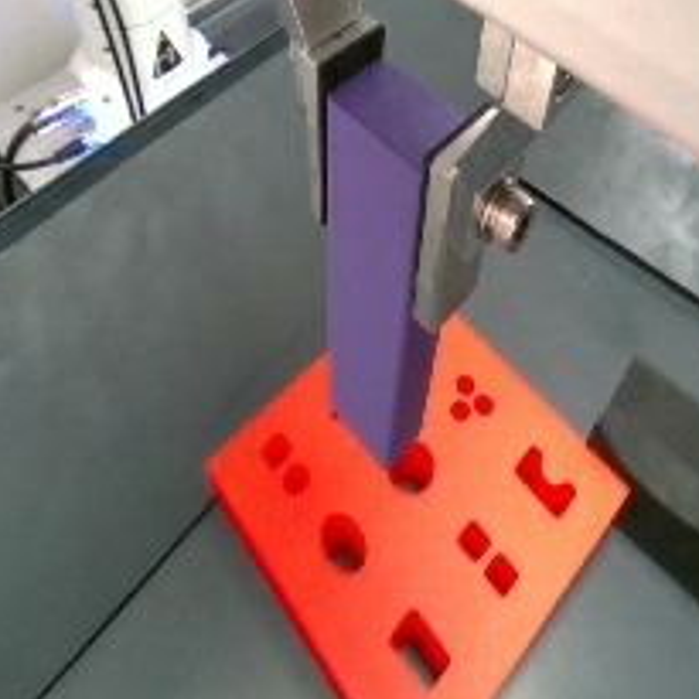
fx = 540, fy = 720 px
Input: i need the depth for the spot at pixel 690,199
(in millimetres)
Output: approx. 541 mm
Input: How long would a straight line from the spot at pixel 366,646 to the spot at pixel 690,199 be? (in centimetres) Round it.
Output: approx. 47 cm
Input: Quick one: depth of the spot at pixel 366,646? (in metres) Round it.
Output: approx. 0.35 m
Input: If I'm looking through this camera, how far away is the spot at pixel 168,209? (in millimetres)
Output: approx. 426 mm
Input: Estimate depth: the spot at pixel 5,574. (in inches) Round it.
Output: approx. 15 in
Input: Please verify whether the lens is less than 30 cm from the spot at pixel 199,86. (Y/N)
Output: N
